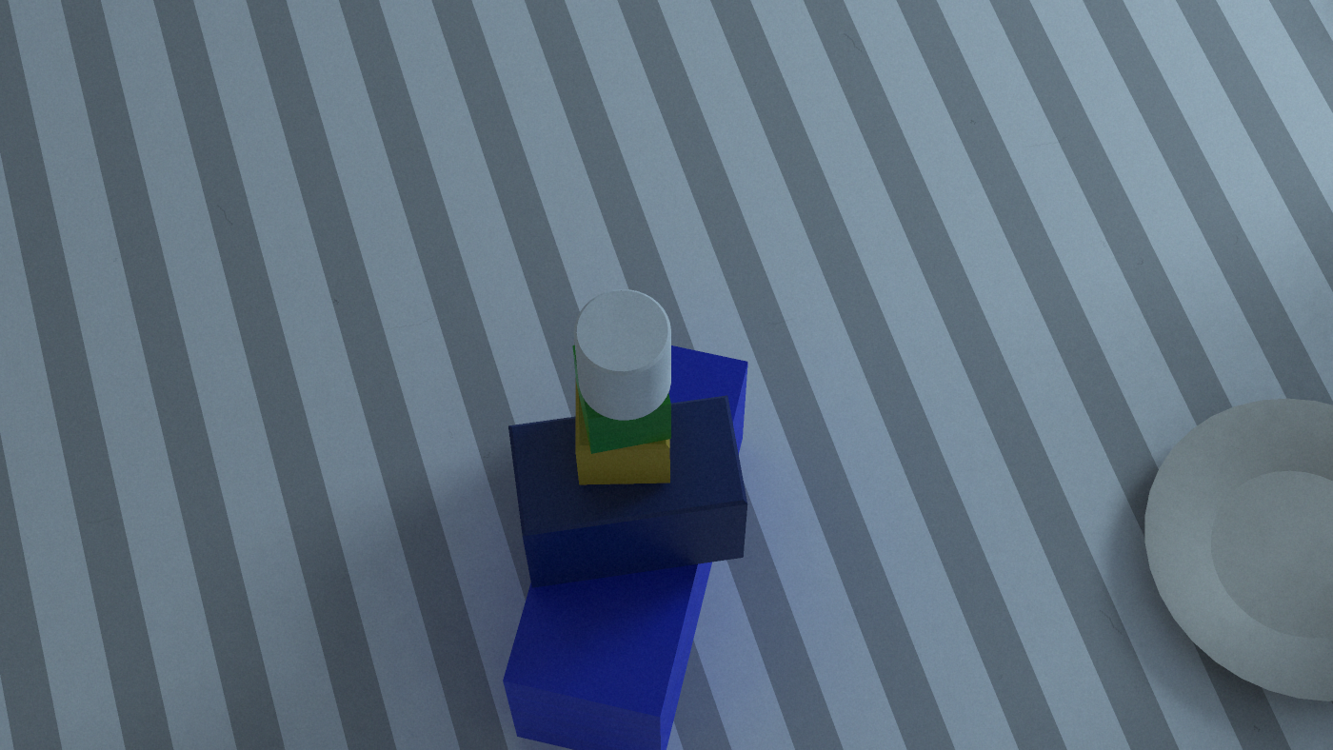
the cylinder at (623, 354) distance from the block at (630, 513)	103 mm
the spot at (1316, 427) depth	906 mm
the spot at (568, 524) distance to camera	752 mm
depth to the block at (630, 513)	754 mm
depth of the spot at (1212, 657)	857 mm
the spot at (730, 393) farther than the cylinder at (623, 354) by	172 mm
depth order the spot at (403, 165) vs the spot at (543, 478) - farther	the spot at (403, 165)
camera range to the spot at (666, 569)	807 mm
